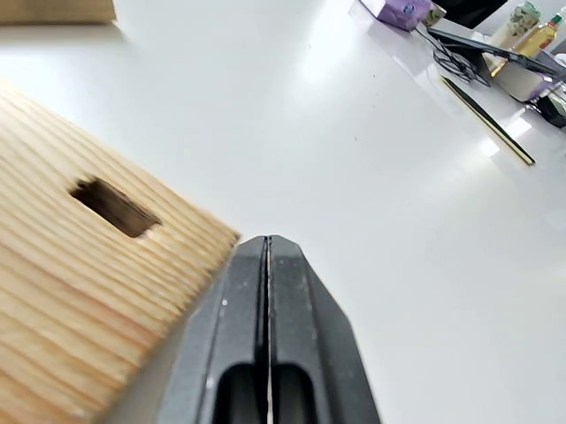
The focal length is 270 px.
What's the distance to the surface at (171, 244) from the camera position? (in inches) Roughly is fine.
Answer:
4 inches
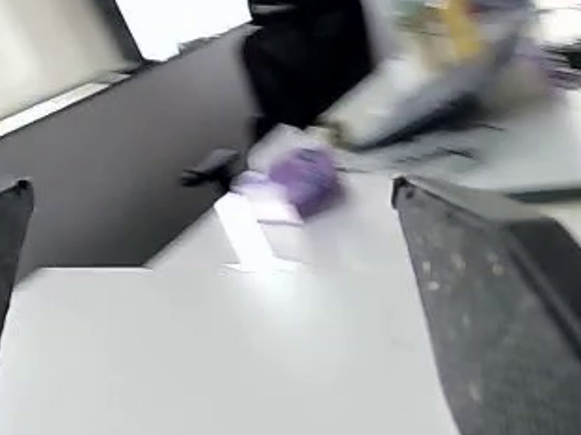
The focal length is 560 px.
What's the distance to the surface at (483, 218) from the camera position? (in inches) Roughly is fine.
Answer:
3 inches
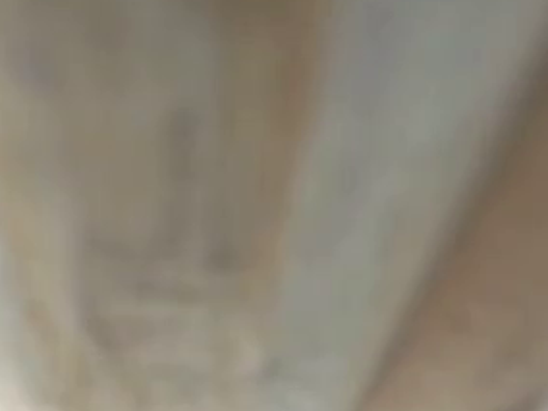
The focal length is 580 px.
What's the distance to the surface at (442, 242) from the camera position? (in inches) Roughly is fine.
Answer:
2 inches
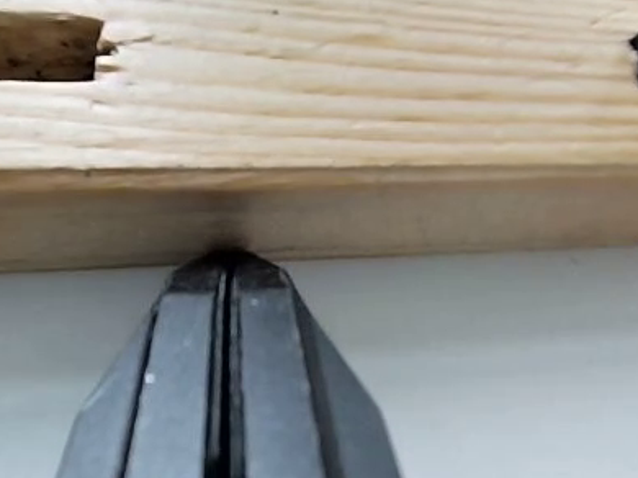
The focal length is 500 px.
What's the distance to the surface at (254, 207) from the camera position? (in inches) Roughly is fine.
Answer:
3 inches
